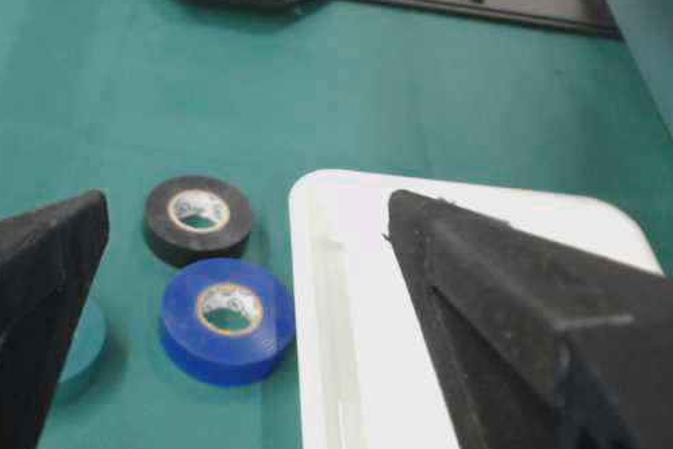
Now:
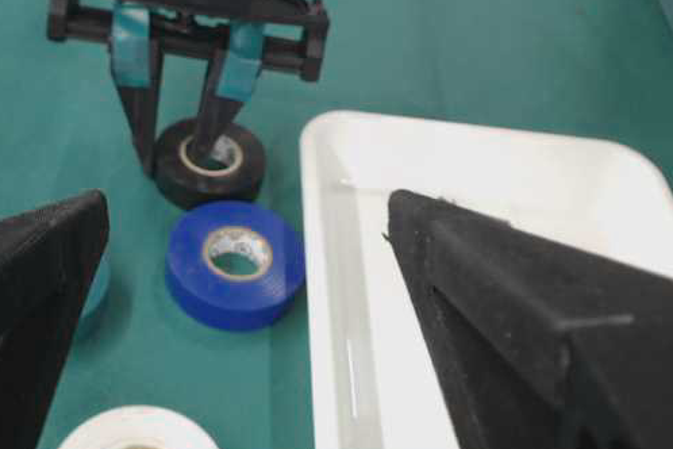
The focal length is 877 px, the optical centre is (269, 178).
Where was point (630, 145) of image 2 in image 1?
[608, 201]
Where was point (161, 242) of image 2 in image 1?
[155, 299]
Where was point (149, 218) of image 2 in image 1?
[143, 275]
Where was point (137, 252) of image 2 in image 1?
[131, 308]
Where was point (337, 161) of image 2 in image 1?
[325, 219]
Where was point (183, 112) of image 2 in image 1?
[172, 173]
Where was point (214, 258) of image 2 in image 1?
[206, 314]
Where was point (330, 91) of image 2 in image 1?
[318, 154]
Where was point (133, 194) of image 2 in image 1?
[127, 252]
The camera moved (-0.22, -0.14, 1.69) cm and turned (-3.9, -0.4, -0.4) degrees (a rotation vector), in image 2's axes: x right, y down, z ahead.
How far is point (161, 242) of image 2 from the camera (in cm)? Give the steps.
Match in image 1: (155, 299)
Lens distortion: small
With the camera's turn undone = (155, 299) rotated by (3.9, 0.4, 0.4) degrees = (161, 238)
Parallax in y = 238 − 242 = -4 px, too small to triangulate
Estimated depth ≈ 46.4 cm
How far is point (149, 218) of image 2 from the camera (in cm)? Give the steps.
Match in image 1: (143, 275)
Lens distortion: small
With the camera's turn undone = (143, 275) rotated by (3.9, 0.4, 0.4) degrees = (149, 214)
Parallax in y = 214 − 218 = -4 px, too small to triangulate
Estimated depth ≈ 47.4 cm
